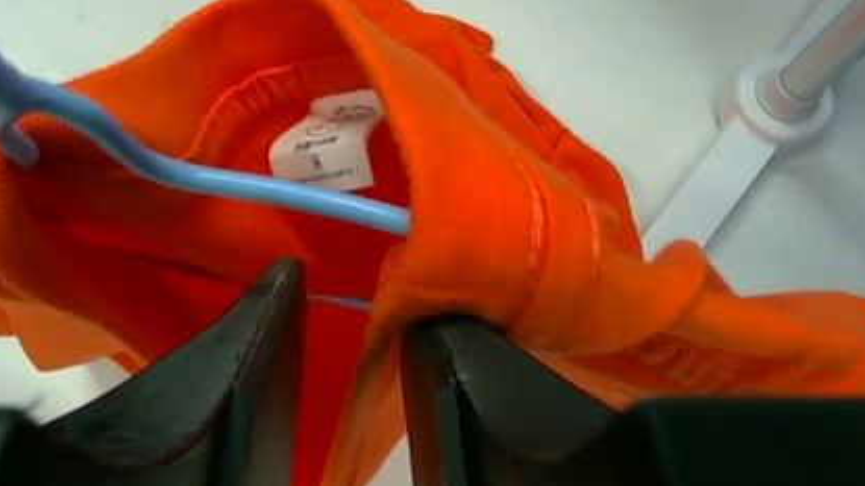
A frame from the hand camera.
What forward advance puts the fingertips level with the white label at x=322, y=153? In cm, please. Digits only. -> 2.2
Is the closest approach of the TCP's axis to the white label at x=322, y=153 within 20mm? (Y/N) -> Y
